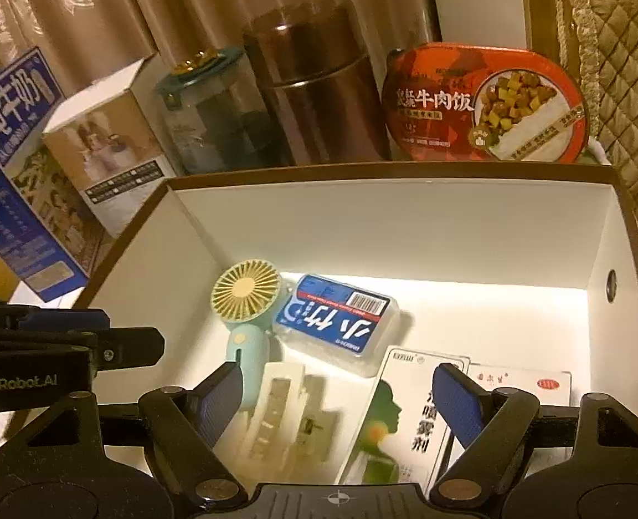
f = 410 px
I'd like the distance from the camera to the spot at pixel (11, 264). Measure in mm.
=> 417
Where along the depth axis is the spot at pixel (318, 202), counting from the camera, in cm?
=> 29.3
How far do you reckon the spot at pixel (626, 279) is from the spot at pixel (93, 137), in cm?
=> 48.8
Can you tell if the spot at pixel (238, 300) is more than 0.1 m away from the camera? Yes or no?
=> Yes.
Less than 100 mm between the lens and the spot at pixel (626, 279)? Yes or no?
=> No.
